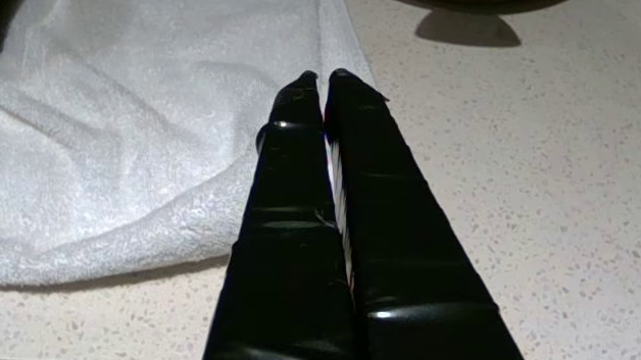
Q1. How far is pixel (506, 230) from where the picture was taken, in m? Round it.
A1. 0.38 m

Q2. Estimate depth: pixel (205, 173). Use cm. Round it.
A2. 38 cm

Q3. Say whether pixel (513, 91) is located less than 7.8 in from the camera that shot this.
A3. no

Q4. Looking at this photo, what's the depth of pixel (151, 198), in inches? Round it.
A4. 14 in

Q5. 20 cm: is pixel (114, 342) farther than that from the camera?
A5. yes

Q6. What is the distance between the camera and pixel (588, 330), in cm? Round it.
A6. 35 cm

